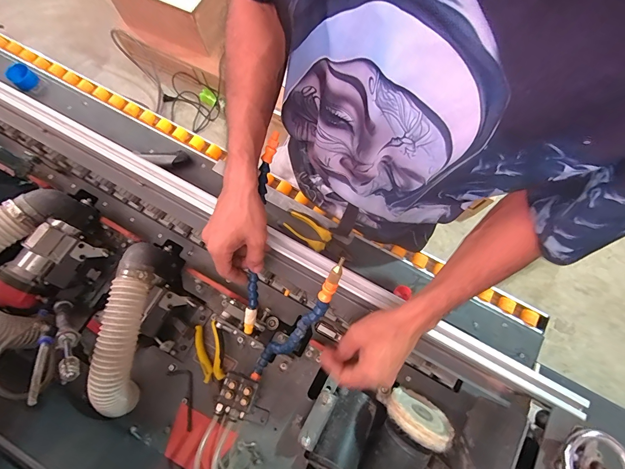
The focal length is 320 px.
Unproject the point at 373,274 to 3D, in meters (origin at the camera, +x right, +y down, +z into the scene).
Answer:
(0.117, 0.078, 0.624)

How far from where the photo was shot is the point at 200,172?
69.2 centimetres

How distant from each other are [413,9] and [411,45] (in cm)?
2.0

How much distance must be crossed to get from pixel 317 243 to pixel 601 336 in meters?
1.49

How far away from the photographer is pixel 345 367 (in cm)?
42.5

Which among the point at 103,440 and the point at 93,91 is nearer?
the point at 103,440

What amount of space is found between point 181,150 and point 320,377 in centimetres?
53.5

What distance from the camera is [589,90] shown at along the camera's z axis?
0.579 ft

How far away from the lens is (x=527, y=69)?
0.18m

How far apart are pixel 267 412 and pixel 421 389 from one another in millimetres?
270

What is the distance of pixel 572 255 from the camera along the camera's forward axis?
0.33 meters

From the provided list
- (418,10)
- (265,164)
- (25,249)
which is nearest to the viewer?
(418,10)

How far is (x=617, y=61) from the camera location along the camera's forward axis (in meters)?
0.16

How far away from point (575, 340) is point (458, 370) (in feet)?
4.21

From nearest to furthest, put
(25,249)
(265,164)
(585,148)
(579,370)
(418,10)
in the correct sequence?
(418,10)
(585,148)
(265,164)
(25,249)
(579,370)

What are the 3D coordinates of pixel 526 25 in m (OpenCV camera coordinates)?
(0.109, -0.106, 0.165)

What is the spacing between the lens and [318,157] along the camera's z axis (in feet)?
1.32

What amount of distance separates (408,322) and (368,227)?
20.9cm

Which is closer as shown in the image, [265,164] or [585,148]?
[585,148]

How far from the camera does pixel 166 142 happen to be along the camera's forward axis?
709mm

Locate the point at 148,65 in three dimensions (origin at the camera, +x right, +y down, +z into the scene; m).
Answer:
(-0.770, -0.793, 1.524)

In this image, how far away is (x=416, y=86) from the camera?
0.22 meters

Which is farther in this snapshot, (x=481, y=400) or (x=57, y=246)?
(x=57, y=246)
